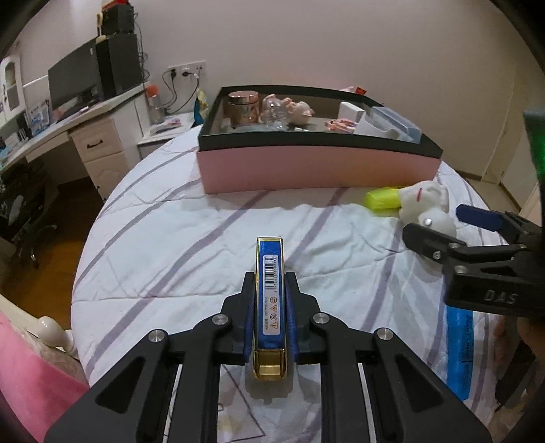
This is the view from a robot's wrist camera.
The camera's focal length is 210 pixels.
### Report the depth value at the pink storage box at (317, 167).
around 18.7 centimetres

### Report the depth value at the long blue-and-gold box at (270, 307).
around 9.3 centimetres

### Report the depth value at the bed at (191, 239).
around 15.3 centimetres

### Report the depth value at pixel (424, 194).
around 14.0 centimetres

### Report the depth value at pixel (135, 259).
around 13.7 centimetres

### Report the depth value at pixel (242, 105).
around 26.5 centimetres

